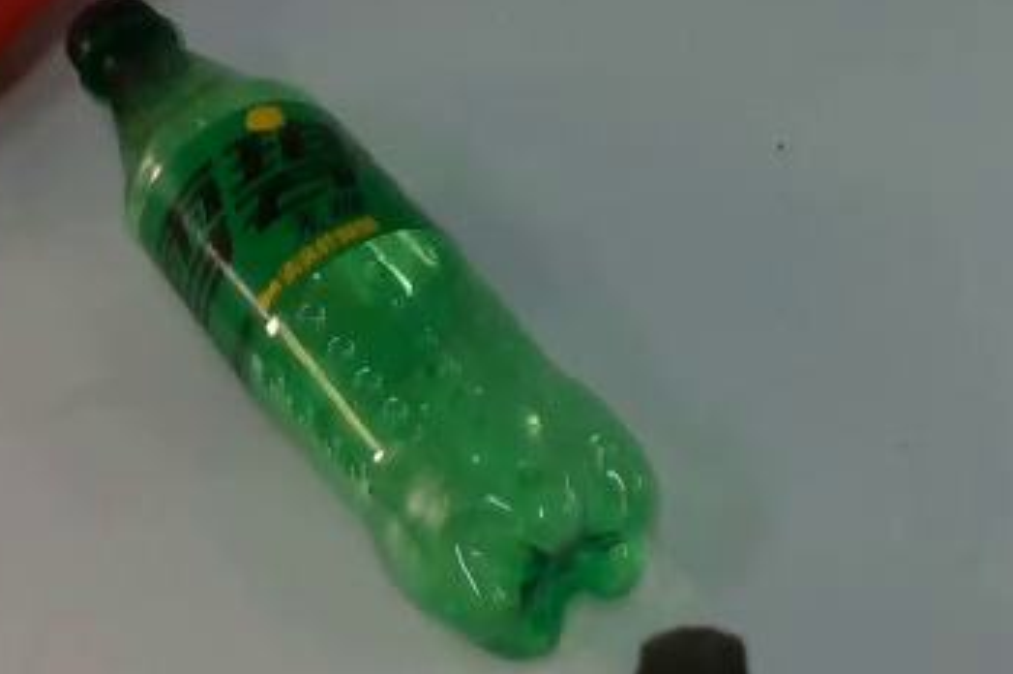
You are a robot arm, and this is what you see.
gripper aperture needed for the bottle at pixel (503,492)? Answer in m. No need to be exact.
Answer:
0.06 m.
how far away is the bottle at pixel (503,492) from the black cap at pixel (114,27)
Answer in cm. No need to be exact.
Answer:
21 cm.
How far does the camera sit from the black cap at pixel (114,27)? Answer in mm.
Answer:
520 mm.
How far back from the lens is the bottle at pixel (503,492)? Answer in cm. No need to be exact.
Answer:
41 cm.
